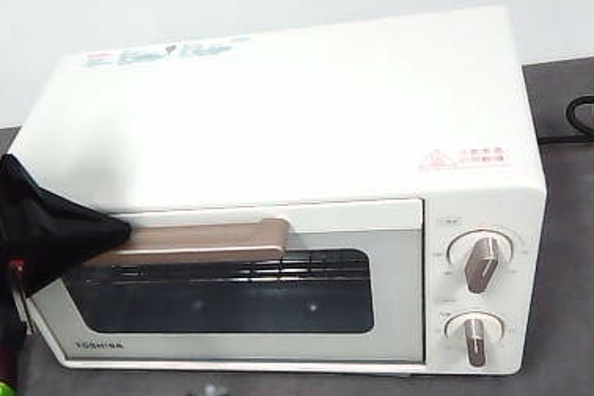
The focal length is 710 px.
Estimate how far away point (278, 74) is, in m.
0.52
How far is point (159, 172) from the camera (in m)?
0.47
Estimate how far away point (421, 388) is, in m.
0.55
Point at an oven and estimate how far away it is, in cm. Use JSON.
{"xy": [326, 118], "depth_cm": 47.0}
